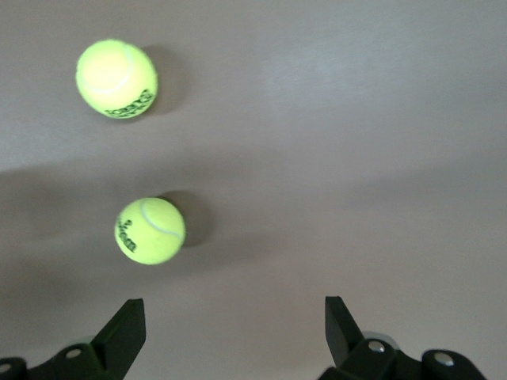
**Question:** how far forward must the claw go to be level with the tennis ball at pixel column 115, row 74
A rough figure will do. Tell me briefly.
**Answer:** Something like 11 cm.

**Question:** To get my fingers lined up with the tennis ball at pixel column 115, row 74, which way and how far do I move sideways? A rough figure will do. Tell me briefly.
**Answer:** Around 10 cm to the left.

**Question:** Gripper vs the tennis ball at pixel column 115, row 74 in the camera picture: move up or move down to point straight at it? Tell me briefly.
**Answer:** Up, in the image.

